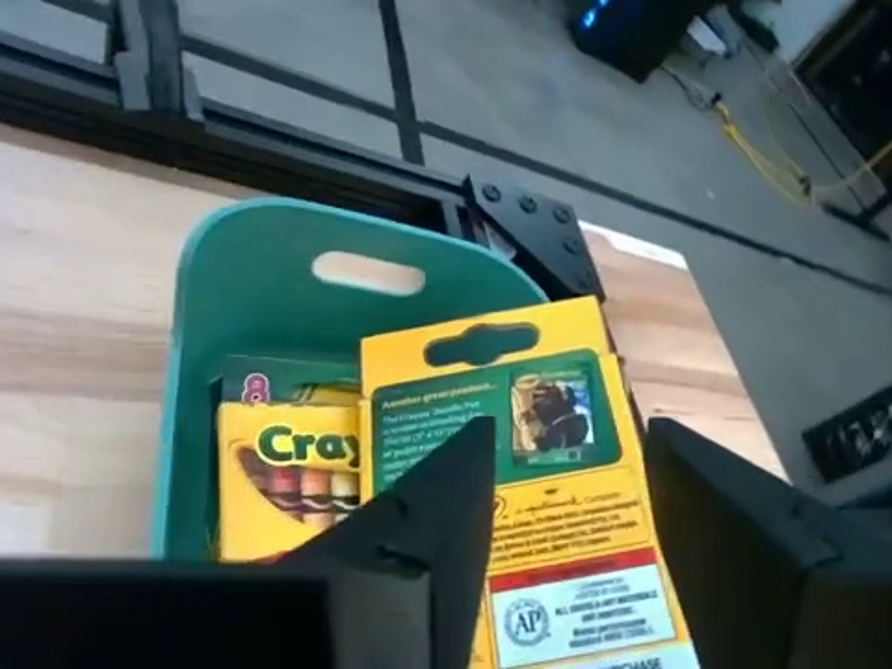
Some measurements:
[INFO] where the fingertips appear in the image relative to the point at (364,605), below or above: above
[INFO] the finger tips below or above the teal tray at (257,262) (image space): below
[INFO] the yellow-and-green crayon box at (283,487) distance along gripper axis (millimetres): 23
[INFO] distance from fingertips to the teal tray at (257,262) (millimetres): 98
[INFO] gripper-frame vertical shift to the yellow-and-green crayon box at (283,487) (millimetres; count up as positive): -26
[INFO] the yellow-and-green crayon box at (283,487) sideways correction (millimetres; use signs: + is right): -64
